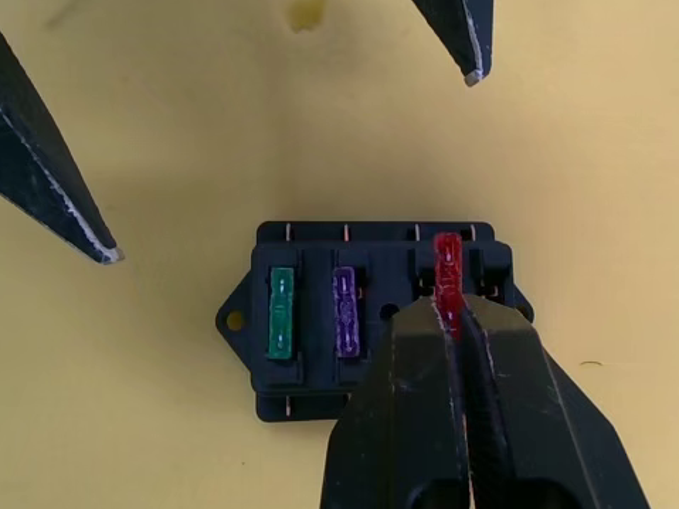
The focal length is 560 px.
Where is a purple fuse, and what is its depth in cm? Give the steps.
Position in the image: (345, 275)
Endpoints: (344, 267), (348, 357)
Size in the image = sqrt((348 - 344)**2 + (357 - 267)**2) = 90 px
True size ~ 2.1 cm
Distance from the camera = focal length * true size / size in the image = 560 * 2.1 / 90 = 13.1 cm
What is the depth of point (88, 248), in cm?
9.5
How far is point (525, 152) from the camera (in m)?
0.17
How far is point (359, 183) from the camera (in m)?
0.16
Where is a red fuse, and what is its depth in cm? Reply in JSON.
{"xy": [448, 244], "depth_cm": 10.6}
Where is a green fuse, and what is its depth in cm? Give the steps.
Position in the image: (281, 275)
Endpoints: (280, 359), (282, 268)
Size in the image = sqrt((282 - 280)**2 + (359 - 268)**2) = 91 px
True size ~ 2.1 cm
Distance from the camera = focal length * true size / size in the image = 560 * 2.1 / 91 = 12.9 cm
